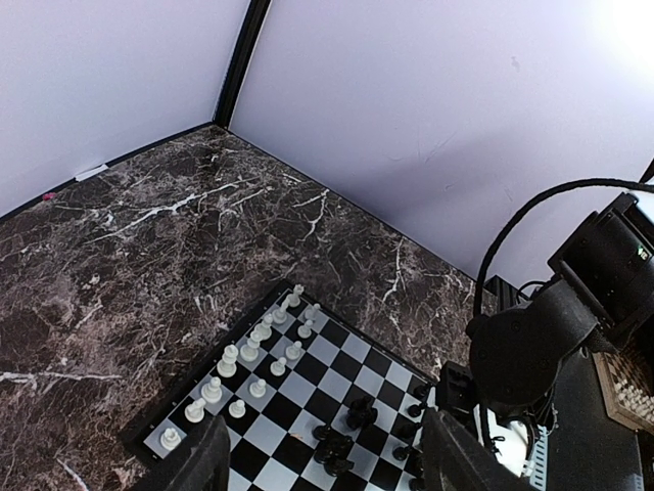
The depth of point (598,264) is 7.3 inches.
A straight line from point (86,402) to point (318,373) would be 9.6 inches long.
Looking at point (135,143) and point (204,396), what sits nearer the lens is point (204,396).
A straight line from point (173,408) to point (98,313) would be 5.5 inches long.
